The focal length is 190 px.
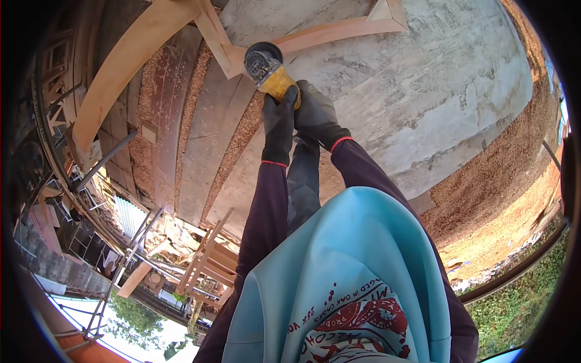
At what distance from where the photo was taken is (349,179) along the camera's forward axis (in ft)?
1.091

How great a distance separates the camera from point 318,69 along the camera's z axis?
0.414 m

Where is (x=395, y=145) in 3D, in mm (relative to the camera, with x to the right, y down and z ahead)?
(317, -102, 501)

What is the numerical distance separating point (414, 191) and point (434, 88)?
0.389m

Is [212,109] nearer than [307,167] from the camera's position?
No

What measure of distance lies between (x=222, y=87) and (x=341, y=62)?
706mm

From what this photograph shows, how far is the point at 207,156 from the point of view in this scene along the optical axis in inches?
47.33

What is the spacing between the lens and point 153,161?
1372 millimetres

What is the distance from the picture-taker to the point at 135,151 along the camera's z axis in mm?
1243

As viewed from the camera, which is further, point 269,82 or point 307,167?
point 307,167

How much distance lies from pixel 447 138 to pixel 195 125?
1.295 m

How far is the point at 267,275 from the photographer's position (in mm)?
162

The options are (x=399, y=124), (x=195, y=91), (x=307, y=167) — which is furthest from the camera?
(x=195, y=91)

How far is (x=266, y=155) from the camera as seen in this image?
0.366 metres

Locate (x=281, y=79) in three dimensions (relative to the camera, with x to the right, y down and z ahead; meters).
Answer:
(-0.020, -0.200, 0.336)

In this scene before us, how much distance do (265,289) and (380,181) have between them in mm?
242

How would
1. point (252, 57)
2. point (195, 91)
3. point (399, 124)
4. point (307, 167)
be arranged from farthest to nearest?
1. point (195, 91)
2. point (307, 167)
3. point (399, 124)
4. point (252, 57)

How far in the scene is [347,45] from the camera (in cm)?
35.3

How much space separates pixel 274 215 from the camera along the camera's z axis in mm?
335

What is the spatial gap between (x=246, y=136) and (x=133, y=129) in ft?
3.520

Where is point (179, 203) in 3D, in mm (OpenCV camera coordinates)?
(-1197, 264, 1725)

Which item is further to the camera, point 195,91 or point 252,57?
point 195,91

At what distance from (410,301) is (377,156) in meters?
0.488
